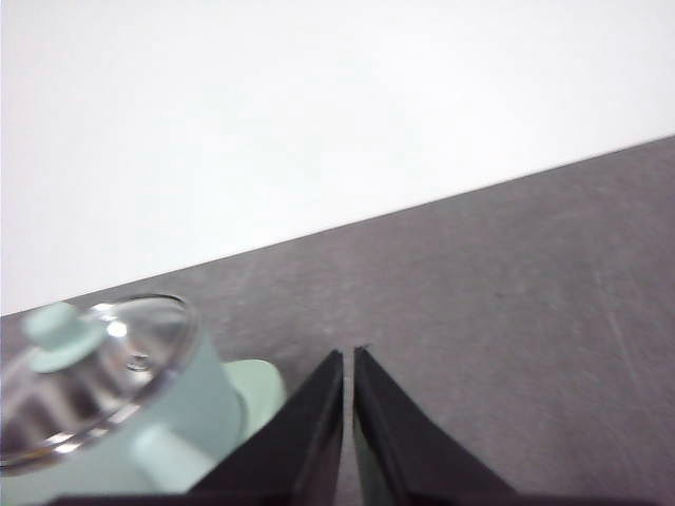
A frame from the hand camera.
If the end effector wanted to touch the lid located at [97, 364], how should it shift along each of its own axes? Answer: You'd move 15.7cm to the left, 10.4cm down and 15.2cm forward.
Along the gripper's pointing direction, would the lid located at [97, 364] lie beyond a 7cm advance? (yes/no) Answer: Yes.
